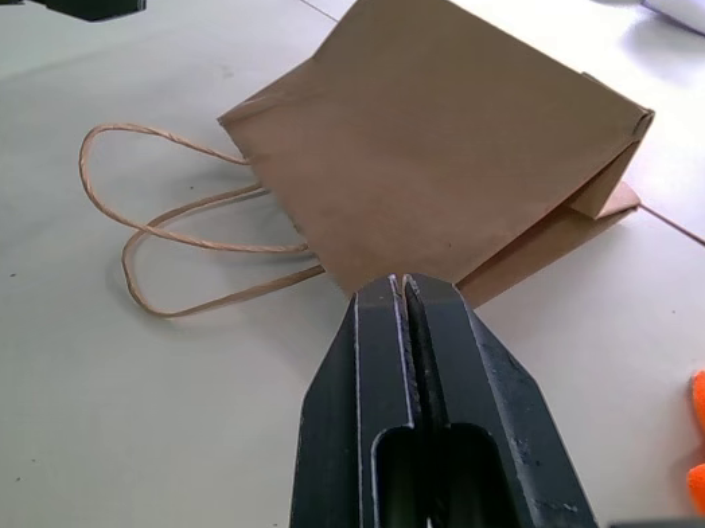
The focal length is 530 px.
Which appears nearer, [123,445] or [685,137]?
[123,445]

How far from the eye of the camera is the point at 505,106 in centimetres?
24.9

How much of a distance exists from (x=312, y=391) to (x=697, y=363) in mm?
215

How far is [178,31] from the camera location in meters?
0.47

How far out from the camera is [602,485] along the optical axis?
0.19 m

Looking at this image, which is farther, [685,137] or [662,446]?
[685,137]

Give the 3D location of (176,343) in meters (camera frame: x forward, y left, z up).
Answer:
(0.243, 0.080, -0.036)

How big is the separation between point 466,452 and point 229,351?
191mm

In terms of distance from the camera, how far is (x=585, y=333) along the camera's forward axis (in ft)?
0.77

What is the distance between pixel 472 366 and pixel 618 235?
239 millimetres

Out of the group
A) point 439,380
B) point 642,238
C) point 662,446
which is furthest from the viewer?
point 642,238

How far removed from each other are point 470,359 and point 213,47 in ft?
1.47

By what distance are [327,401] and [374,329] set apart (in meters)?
0.01

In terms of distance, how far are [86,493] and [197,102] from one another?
0.27 m

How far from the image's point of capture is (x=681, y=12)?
1.340ft

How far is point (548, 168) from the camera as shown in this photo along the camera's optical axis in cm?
22.8

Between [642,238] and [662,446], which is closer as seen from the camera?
[662,446]

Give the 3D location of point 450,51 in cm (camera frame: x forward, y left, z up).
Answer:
(27.8, -5.2, 11.3)

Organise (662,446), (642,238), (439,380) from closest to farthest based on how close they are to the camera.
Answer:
1. (439,380)
2. (662,446)
3. (642,238)

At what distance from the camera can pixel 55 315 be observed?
258mm

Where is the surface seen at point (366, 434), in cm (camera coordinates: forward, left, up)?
(6.2, -0.2, -2.0)

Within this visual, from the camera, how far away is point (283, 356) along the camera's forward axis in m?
0.23

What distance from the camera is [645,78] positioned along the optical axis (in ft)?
1.23
